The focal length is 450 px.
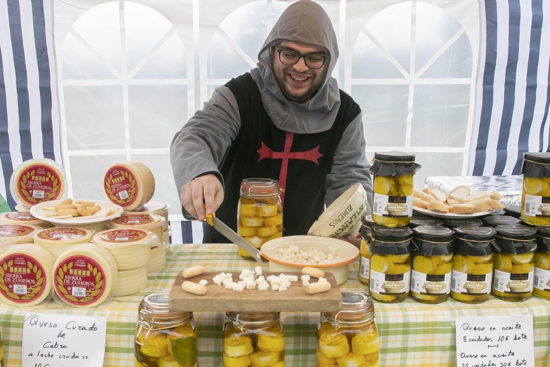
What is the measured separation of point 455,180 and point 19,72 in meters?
3.17

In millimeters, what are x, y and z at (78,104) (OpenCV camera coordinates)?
(-1497, -602, 3451)

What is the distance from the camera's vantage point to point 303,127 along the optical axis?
2.17 meters

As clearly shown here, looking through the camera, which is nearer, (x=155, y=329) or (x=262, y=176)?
(x=155, y=329)

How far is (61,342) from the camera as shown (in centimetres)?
120

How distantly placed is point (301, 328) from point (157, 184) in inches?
109

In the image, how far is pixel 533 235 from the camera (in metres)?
1.27

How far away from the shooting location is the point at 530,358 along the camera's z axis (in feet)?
4.10

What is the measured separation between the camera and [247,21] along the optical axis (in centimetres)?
342

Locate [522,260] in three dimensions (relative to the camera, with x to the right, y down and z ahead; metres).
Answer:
(0.70, 0.22, 1.28)

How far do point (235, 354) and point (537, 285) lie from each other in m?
0.92

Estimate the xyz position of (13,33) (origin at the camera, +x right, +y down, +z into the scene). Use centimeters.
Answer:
(-183, -105, 317)

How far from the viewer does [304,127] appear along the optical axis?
2.17 metres

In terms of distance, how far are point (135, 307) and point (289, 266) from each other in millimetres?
453

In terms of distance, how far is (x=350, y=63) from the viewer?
3.47 metres

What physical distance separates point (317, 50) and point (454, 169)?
2.24 m

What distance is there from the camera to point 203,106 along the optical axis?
7.00ft

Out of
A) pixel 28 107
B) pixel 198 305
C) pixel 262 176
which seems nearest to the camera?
pixel 198 305

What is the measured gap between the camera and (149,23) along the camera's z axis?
3.37m

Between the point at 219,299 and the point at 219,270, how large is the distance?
476 mm

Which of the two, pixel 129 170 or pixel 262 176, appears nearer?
pixel 129 170

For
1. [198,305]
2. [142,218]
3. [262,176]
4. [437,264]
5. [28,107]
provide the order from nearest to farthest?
1. [198,305]
2. [437,264]
3. [142,218]
4. [262,176]
5. [28,107]

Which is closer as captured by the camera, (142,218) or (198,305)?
(198,305)
